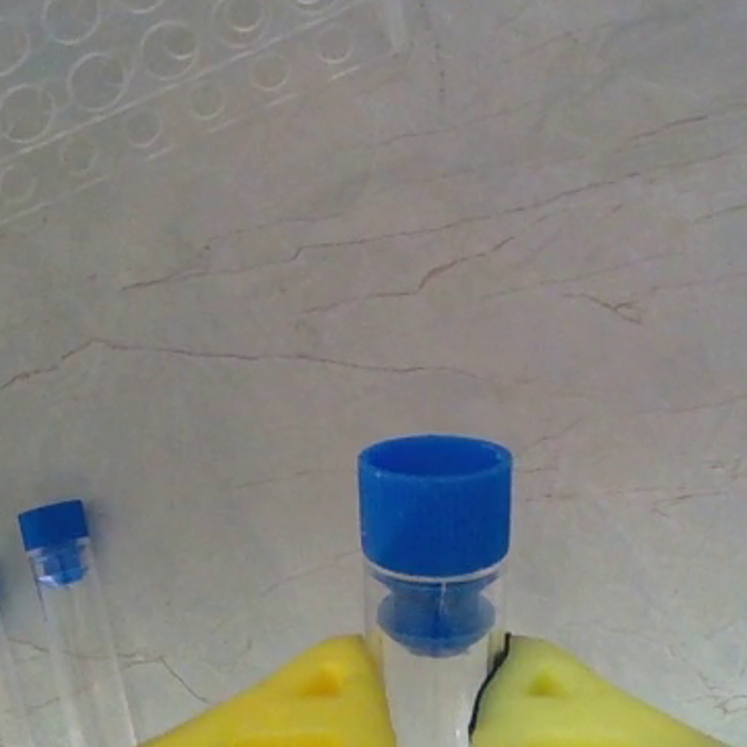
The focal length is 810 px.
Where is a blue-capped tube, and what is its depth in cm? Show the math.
Position in the image: (434, 492)
Opposite edges: (376, 657), (496, 657)
Size in pixels = 496 - 376 = 120 px
Physical size ≈ 1.2 cm
Depth = focal length × physical size / size in pixels = 810 × 1.2 / 120 = 8.1 cm
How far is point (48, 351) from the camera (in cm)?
22.0
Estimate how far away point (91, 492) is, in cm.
21.5
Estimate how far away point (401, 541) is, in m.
0.077
